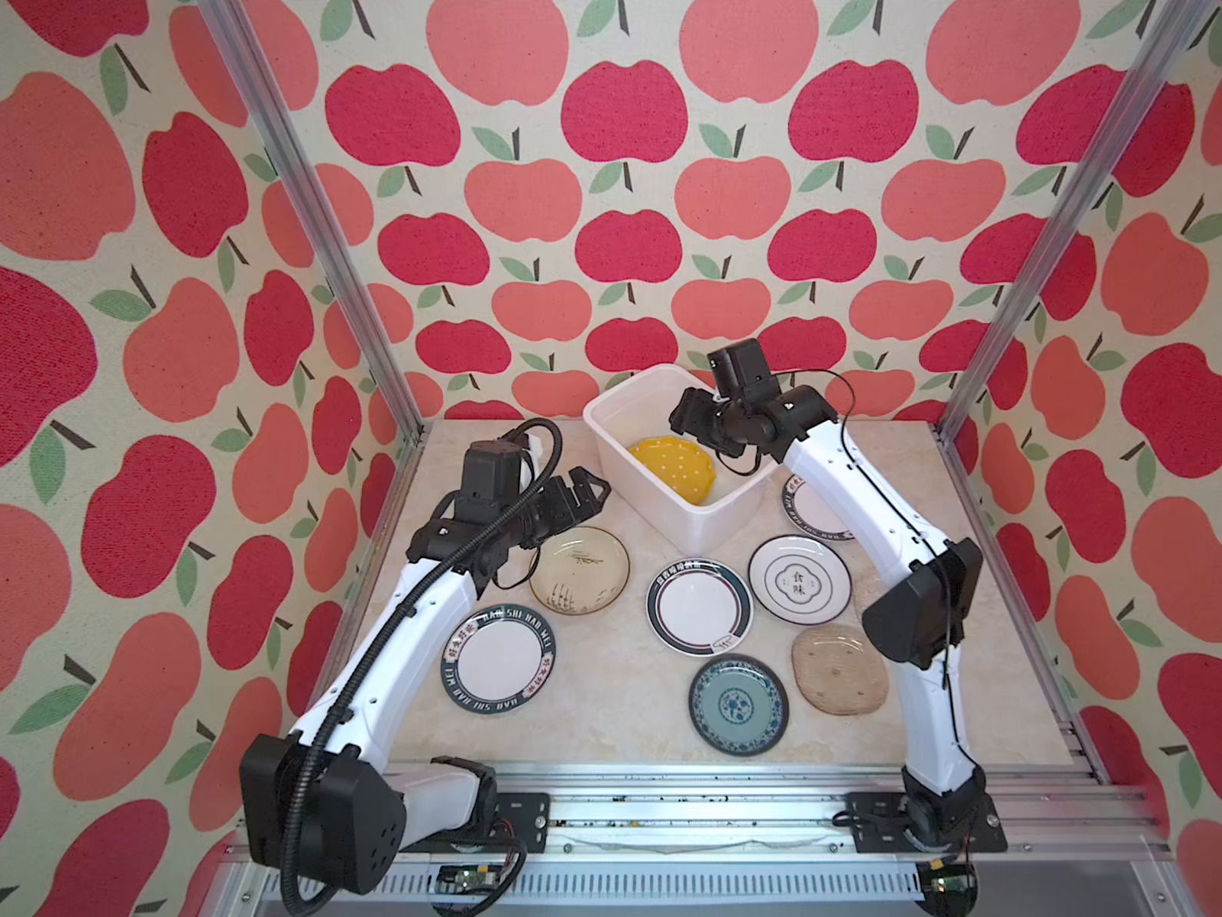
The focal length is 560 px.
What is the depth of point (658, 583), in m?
0.972
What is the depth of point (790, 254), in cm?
98.6
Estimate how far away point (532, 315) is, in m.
1.068
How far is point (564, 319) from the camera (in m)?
1.074
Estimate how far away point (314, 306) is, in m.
0.925
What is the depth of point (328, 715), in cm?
41.9
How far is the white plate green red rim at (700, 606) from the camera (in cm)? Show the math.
Endpoints: (647, 606), (753, 606)
Real size ≈ 18.0 cm
Size in the image = 753 - 647 = 106 px
Distance = focal length · real size / size in the image = 560 · 18.0 / 106 = 95.1 cm
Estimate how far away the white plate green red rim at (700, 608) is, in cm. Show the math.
Endpoints: (700, 558), (700, 657)
Real size ≈ 17.7 cm
Size in the image = 657 - 558 = 99 px
Distance = focal length · real size / size in the image = 560 · 17.7 / 99 = 100.1 cm
